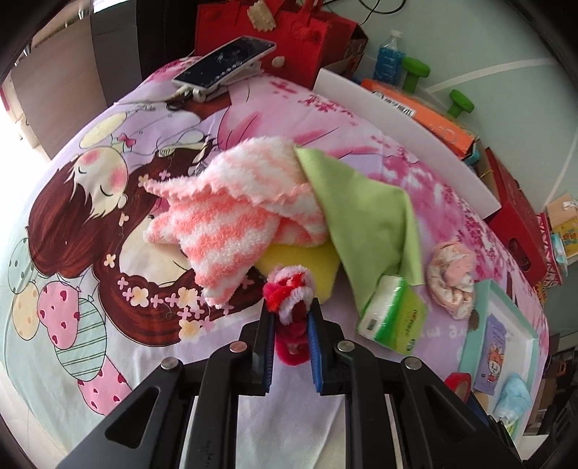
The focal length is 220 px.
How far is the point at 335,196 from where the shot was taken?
0.377 feet

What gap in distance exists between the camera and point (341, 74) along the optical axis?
37.5 centimetres

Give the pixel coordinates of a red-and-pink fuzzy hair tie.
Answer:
(289,288)

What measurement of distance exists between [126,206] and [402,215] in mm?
229

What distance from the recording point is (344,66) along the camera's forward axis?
362mm

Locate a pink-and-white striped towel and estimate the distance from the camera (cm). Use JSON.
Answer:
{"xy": [235, 213], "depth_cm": 12.4}

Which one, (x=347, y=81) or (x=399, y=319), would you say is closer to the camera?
(x=399, y=319)

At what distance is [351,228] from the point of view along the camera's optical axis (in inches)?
4.92

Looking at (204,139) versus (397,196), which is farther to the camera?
(204,139)

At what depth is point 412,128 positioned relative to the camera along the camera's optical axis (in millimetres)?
278

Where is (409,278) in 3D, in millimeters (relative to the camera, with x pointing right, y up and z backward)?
(88, -22, -143)

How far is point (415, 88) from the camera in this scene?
0.386 m

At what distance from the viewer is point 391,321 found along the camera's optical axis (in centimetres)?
13.1

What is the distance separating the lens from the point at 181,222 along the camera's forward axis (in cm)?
12.6

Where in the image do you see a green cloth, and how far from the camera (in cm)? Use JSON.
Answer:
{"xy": [368, 216], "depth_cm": 14.7}

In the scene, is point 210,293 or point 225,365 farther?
point 210,293

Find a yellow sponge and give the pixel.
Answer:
(307,261)

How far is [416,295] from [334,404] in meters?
0.106

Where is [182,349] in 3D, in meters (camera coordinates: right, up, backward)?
(-0.074, -0.071, -0.132)

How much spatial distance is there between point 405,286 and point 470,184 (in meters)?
0.312

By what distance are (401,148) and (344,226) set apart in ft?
0.856
